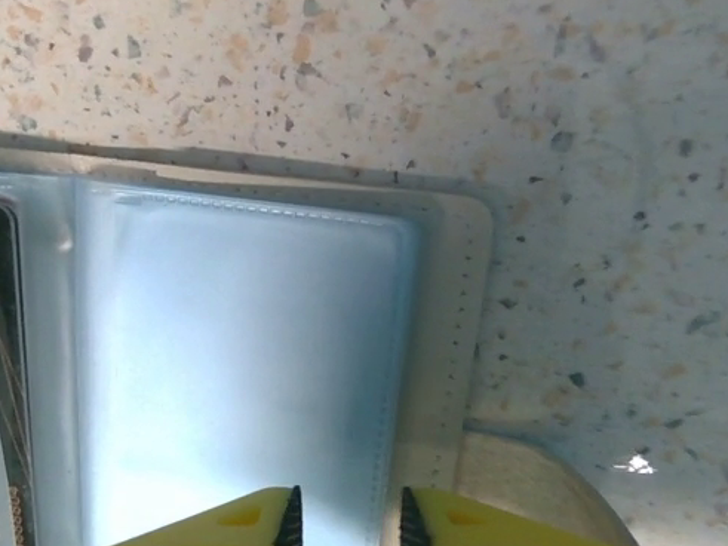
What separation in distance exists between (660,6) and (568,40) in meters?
0.013

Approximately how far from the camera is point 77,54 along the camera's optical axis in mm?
105

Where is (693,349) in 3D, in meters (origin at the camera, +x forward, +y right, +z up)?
(0.096, 0.054, -0.013)

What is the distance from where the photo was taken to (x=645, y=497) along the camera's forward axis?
102 mm

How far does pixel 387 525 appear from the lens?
11.1 cm

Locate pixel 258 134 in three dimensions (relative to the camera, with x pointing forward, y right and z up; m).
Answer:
(0.102, -0.018, 0.024)

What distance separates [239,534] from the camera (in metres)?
0.072

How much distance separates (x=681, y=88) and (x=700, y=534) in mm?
76

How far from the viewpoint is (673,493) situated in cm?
10.1

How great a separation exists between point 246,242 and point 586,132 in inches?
2.34

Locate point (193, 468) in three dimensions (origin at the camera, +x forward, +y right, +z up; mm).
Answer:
(113, -34, -39)

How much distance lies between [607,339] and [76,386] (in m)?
0.101

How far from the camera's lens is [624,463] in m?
0.101

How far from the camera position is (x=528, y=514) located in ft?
0.342

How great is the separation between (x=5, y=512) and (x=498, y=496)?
103 millimetres

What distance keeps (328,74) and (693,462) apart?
9.0cm

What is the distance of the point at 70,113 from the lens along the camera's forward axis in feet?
0.352

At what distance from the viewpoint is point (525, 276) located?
0.322 ft
